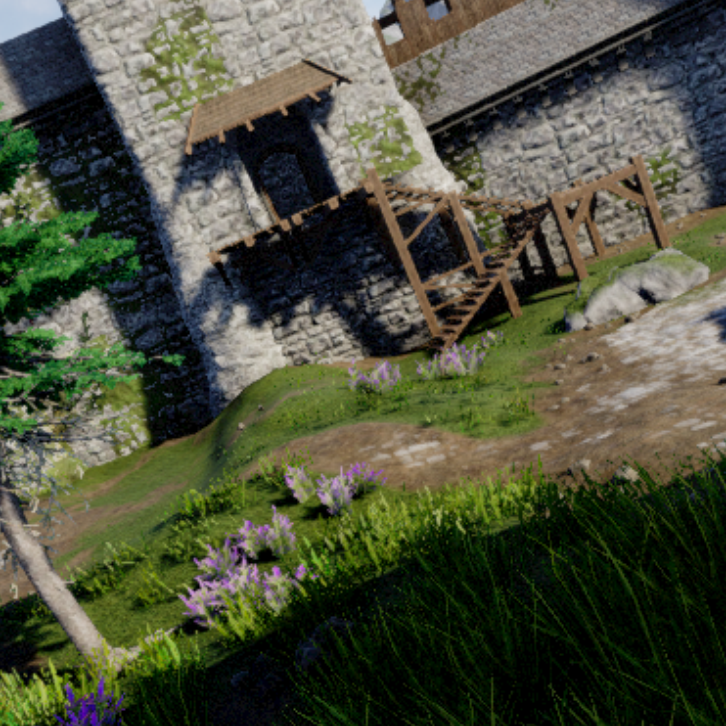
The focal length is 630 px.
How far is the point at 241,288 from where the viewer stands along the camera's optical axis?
2349cm

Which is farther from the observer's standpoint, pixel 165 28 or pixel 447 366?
pixel 165 28

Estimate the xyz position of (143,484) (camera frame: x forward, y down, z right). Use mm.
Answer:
(21622, 4372, -7848)

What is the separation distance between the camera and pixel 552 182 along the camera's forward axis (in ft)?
87.2

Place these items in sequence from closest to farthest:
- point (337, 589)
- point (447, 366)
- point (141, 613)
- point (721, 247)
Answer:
point (337, 589) → point (141, 613) → point (447, 366) → point (721, 247)

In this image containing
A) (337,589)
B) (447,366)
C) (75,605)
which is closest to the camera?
(337,589)

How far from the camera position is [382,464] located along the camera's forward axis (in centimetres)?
1110

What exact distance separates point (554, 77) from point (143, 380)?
20.4 meters

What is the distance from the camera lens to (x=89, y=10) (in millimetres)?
21788

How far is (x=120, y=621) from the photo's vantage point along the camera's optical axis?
8894mm

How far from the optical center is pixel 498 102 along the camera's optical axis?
25.8 m

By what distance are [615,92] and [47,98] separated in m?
22.0

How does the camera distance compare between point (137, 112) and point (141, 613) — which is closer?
point (141, 613)

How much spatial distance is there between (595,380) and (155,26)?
19304mm

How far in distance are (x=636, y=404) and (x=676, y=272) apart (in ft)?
27.5

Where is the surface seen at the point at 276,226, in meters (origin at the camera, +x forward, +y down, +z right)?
(22.13, -4.72, -3.08)

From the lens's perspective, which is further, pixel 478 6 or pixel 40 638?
pixel 478 6

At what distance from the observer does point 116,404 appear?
25809 millimetres

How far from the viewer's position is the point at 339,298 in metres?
24.1

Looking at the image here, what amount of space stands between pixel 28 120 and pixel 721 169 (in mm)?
27067

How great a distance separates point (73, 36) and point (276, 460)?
20383 millimetres

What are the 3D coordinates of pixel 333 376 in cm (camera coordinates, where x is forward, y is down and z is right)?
(1980, 50, -98)

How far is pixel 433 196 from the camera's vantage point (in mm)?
22323
